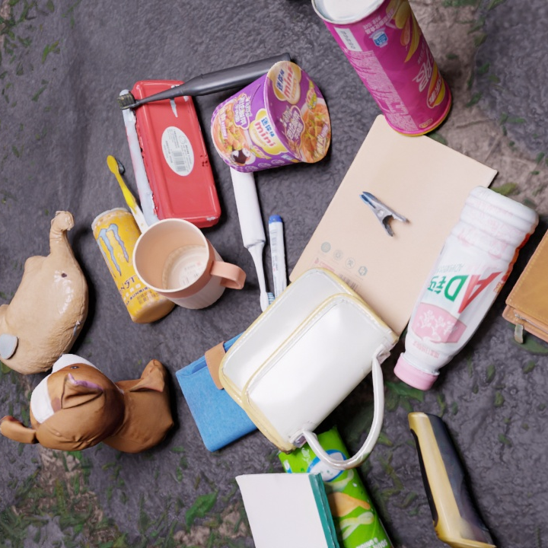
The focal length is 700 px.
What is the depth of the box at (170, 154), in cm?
87.3
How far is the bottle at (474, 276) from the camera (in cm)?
66.2
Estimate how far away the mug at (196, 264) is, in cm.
79.1
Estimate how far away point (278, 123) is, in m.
0.723
